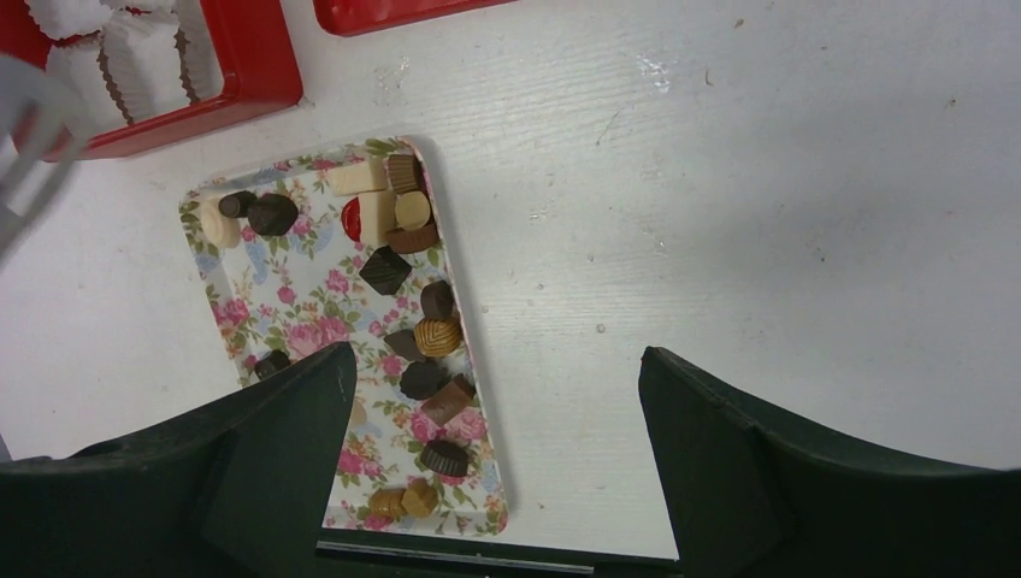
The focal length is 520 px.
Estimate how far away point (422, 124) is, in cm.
33.1
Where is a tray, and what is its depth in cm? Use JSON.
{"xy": [291, 300], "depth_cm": 39.9}
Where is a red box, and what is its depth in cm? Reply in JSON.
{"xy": [253, 84], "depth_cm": 30.7}
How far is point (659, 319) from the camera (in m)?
0.320
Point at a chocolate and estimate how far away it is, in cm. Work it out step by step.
Location: (384, 271)
Edges: (370, 258), (400, 284)
Size in pixels = sqrt((400 - 370)^2 + (284 - 258)^2) = 40 px
Real size: about 2.6 cm
Distance = focal length * real size / size in pixels = 520 * 2.6 / 40 = 33.8 cm
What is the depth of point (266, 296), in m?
0.407
